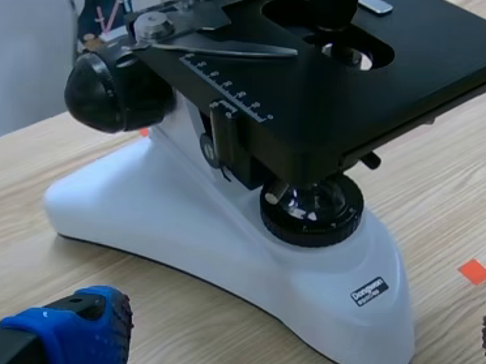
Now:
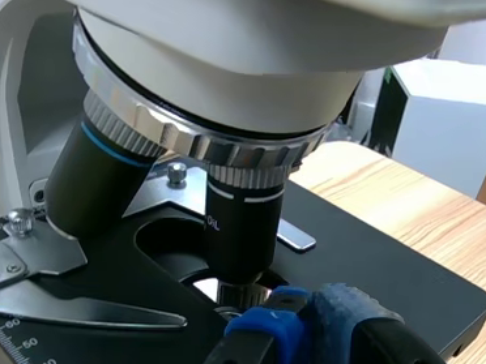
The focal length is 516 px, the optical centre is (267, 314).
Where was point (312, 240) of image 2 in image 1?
[390, 7]
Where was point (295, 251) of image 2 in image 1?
[376, 14]
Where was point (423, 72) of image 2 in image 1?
out of view
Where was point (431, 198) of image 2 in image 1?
out of view
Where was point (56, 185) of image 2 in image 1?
out of view
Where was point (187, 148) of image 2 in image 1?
out of view
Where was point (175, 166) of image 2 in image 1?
out of view
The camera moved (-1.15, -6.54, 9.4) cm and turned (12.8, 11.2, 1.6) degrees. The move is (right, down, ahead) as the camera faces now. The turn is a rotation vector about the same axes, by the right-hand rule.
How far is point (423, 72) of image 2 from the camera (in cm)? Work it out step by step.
Match in image 1: out of view, so can't triangulate
Depth by eye ≈ 170.5 cm
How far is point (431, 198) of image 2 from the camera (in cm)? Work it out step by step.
Match in image 1: out of view, so can't triangulate
Depth by eye ≈ 64.2 cm
